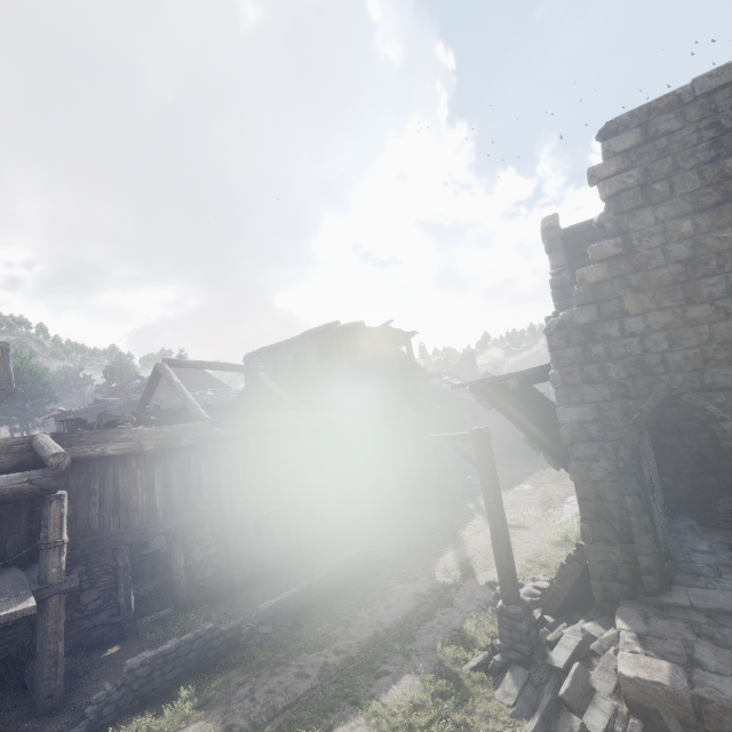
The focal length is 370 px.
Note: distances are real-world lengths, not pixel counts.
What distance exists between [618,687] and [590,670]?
45 cm

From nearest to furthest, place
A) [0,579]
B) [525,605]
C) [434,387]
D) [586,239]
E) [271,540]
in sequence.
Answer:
[525,605]
[0,579]
[586,239]
[271,540]
[434,387]

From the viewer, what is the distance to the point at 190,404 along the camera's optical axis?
46.4 ft

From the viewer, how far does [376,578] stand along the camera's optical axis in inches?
457

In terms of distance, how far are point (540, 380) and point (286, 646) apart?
9.96 metres

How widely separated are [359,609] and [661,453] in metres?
10.4

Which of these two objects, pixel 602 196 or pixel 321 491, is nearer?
pixel 602 196

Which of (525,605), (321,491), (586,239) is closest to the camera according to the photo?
(525,605)

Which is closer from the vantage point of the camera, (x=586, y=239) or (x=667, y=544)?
(x=667, y=544)

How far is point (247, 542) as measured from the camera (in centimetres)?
1305

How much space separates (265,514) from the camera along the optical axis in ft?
45.1

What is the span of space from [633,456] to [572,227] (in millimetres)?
8823

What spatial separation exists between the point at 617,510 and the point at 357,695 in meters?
6.24

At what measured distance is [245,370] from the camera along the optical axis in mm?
19375

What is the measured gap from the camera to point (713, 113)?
22.1 feet

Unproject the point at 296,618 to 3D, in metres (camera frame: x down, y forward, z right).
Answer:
(6.95, 10.09, -1.91)

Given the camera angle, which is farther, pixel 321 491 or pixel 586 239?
pixel 321 491

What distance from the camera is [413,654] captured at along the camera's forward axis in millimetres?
7867

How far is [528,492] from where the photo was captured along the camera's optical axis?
826 inches

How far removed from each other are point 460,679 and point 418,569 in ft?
17.1

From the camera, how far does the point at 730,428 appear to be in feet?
21.7

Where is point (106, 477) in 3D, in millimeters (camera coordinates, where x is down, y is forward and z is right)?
(3216, 10555, -7471)

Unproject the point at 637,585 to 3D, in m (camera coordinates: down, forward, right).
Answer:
(4.43, 7.40, 5.49)
